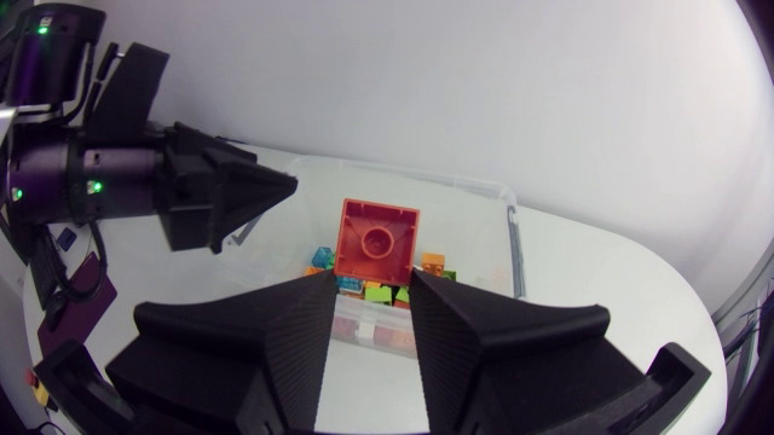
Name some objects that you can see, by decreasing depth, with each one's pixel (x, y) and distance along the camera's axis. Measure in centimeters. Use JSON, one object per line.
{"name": "blue toy block", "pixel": [323, 256], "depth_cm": 40.9}
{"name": "blue toy block", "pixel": [350, 284], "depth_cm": 37.2}
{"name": "orange toy block", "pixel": [433, 264], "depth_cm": 36.5}
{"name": "clear plastic bin", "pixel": [472, 222], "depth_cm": 33.4}
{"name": "green toy block", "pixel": [381, 294], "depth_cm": 32.4}

